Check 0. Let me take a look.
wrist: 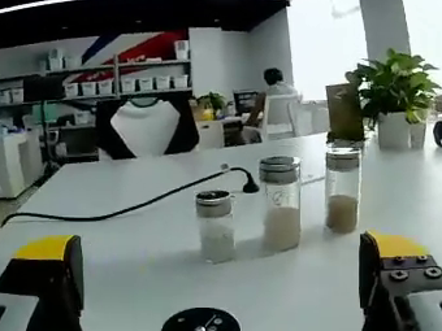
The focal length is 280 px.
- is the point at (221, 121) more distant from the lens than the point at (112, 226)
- Yes.
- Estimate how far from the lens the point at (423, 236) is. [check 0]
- Roughly 30.2 cm.
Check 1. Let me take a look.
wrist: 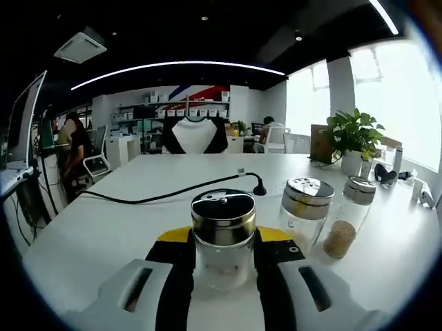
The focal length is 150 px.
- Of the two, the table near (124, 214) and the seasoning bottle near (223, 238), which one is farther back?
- The table.
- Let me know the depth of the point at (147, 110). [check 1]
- Roughly 288.8 cm.
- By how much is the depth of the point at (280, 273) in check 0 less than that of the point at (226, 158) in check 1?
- 50.4 cm.
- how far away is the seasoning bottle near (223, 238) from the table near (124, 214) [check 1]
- Roughly 27.2 cm.
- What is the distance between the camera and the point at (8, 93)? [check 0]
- Roughly 385.1 cm.
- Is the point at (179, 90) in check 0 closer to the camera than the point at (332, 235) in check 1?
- No.
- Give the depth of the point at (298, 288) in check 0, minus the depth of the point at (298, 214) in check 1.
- 15.8 cm.
